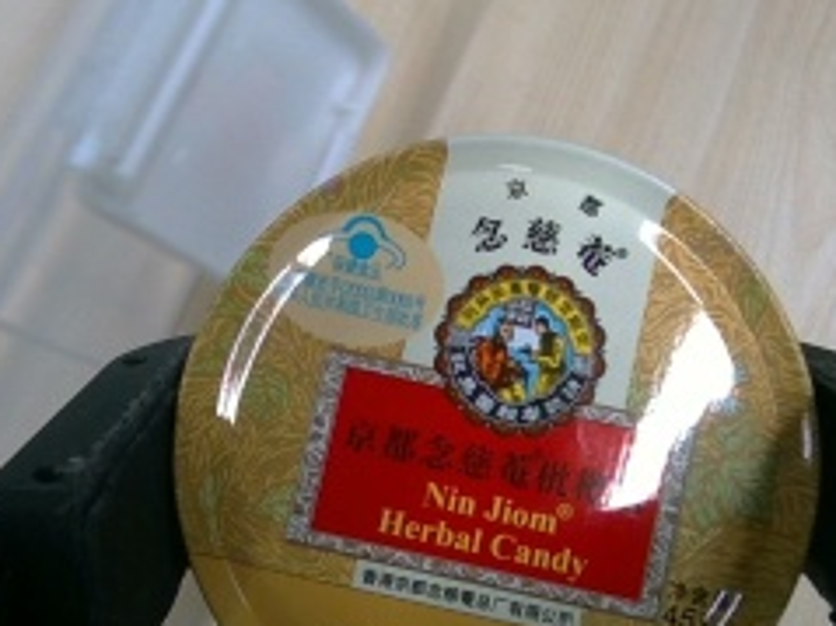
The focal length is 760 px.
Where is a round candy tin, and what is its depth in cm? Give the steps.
Pixel: (498, 466)
Endpoints: (180, 444), (813, 444)
Size in pixels = 813 − 180 = 633 px
Actual size ≈ 6.7 cm
Depth = focal length × actual size ÷ size in pixels = 760 × 6.7 ÷ 633 = 8.0 cm
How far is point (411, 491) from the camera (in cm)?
7.9
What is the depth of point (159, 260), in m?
0.228
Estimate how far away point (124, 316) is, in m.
0.225
